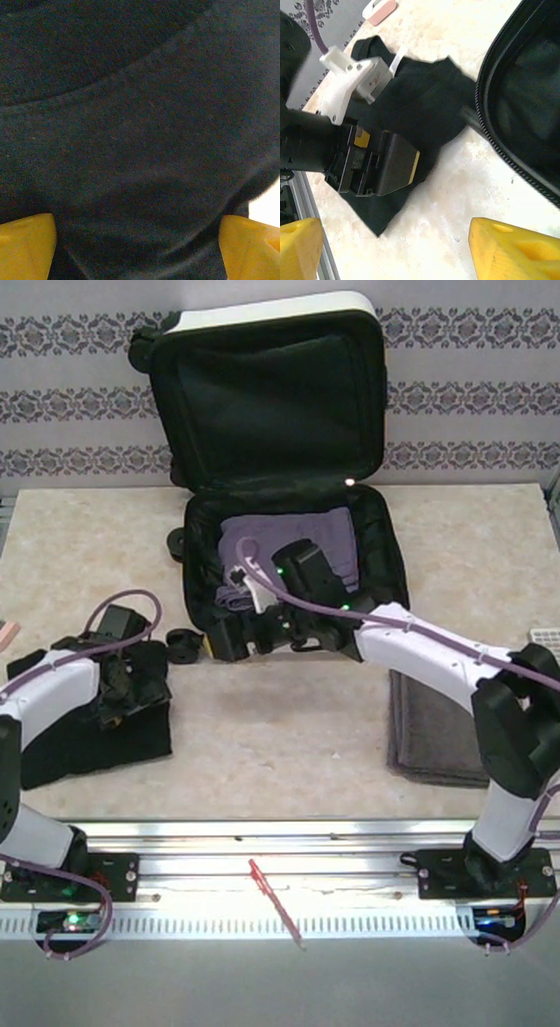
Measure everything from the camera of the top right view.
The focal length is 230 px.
### To center the gripper on the cloth at (423, 99), go left or right?
Hmm, right.

### How far does the TCP still need to travel forward to reach the level of the cloth at (423, 99)? No need to be exact.
216 mm or so.

### If the end effector wanted to touch the luggage at (540, 99), how should it shift along each of its own axes? No need to be exact.
Roughly 93 mm right, 34 mm up and 73 mm forward.

